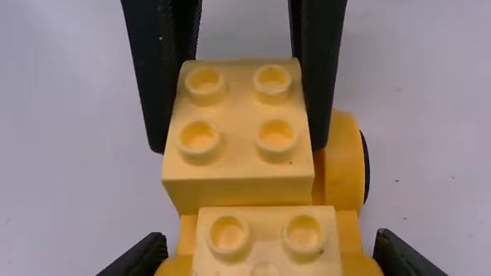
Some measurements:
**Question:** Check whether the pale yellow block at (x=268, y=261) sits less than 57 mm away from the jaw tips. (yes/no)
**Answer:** Yes

